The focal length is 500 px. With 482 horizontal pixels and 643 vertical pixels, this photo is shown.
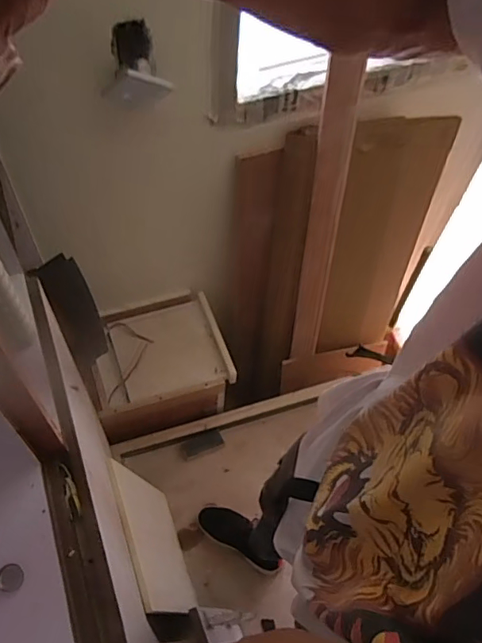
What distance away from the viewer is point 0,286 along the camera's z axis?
26.02 inches

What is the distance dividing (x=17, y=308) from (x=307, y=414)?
0.972 meters

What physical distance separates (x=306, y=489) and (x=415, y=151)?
1.038 metres

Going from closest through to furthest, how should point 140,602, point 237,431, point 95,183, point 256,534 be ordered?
1. point 140,602
2. point 256,534
3. point 95,183
4. point 237,431

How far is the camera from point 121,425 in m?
1.360

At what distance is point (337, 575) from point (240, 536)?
3.157 feet

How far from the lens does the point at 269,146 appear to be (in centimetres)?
130.9

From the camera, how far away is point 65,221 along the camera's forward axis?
4.383ft

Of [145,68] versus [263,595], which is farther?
[263,595]

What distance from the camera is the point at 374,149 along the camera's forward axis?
131.8 centimetres

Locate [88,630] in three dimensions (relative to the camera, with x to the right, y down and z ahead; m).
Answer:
(-0.186, 0.376, 0.531)

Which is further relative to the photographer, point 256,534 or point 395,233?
point 395,233

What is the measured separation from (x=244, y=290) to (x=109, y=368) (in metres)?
0.475

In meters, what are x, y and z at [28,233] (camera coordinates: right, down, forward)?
(-0.539, -0.209, 1.296)

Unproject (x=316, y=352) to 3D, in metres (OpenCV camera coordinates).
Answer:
(0.233, 0.117, 1.682)

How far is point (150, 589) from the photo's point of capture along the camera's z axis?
0.939 m

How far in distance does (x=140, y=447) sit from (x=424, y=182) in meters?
0.985

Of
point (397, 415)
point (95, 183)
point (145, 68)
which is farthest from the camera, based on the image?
point (95, 183)

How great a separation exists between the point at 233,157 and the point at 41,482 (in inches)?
36.37

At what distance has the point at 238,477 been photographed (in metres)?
1.404

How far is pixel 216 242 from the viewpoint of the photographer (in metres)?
1.495

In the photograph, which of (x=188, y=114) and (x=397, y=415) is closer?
(x=397, y=415)

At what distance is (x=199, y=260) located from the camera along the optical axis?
4.970ft
